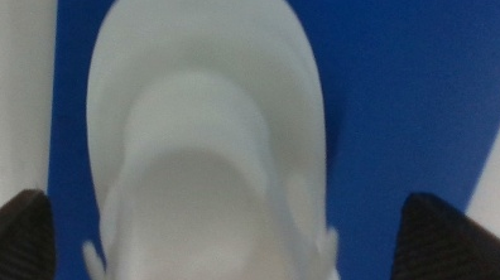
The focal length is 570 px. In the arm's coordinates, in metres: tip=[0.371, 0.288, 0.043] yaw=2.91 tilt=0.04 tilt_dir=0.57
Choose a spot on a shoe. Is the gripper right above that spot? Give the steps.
Shoe: pixel (211, 148)
Going straight down, the gripper lands at: (218, 201)
Error right in the picture: about -0.002 m
Error up in the picture: about 0.013 m
Picture right, in the arm's axes = (cos(yaw), sin(yaw)) = (cos(2.91), sin(2.91)) = (-0.973, 0.230)
Picture up, in the arm's axes = (-sin(yaw), cos(yaw)) = (-0.230, -0.973)
Move = error right * picture right + error up * picture up = -0.002 * (-0.973, 0.230) + 0.013 * (-0.230, -0.973) = (-0.001, -0.013) m
Target = tip + move = (0.371, 0.288) + (-0.001, -0.013) = (0.370, 0.275) m
Length of the move = sqrt((-0.001)^2 + (-0.013)^2) = 0.013 m
Lined up (within 0.02 m)? 0.013 < 0.02, so yes
